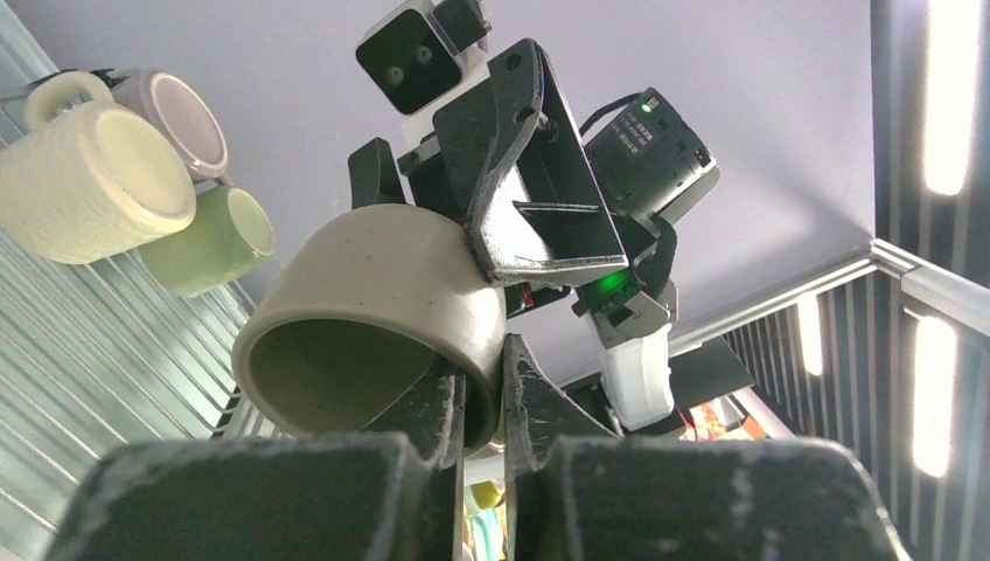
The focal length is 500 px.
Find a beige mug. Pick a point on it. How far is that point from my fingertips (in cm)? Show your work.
Where the fingertips would meet: pixel (492, 342), depth ≈ 14.9 cm
Beige mug: pixel (97, 195), depth ≈ 32.3 cm
Forward = object depth − fingertip depth = 32.3 − 14.9 = 17.4 cm
Right of the fingertips ≈ -25.9 cm
Down from the fingertips ≈ -7.4 cm
Straight-line distance = √(forward² + right² + down²) = √(17.4² + (-25.9)² + (-7.4)²) = 32.1 cm
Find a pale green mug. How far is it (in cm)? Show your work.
Position in the image: (221, 248)
Edges: (157, 278), (262, 208)
Size in the image = √((262 − 157)² + (278 − 208)²) = 126 px
Real size ≈ 11.1 cm
Depth = focal length × real size ÷ size in the image = 500 × 11.1 ÷ 126 = 44.0 cm
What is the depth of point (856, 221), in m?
0.827
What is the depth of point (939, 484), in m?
2.798
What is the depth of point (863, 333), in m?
2.951
